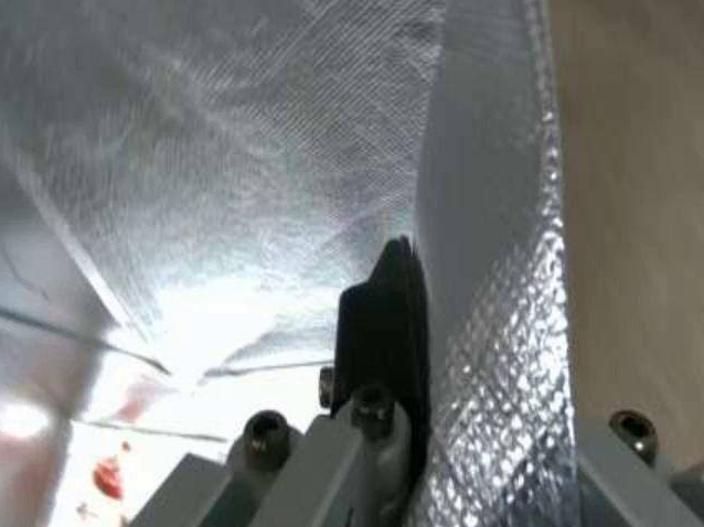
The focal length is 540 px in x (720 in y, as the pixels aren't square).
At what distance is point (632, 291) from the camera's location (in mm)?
405

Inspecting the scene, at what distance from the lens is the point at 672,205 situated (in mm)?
450

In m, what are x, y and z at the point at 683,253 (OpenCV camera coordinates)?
(0.272, -0.006, 0.428)

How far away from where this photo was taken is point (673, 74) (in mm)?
532

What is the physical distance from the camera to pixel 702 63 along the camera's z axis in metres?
0.544

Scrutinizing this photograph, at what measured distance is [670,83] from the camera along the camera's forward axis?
526 millimetres

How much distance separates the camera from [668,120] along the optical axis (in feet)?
1.642

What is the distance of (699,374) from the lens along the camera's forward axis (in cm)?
37.5

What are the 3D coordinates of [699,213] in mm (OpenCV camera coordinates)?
(299, -32, 448)

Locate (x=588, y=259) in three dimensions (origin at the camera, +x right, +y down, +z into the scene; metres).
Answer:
(0.188, -0.002, 0.418)

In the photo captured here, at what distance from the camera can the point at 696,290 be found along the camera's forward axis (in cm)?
41.0

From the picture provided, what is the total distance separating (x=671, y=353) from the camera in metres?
0.381
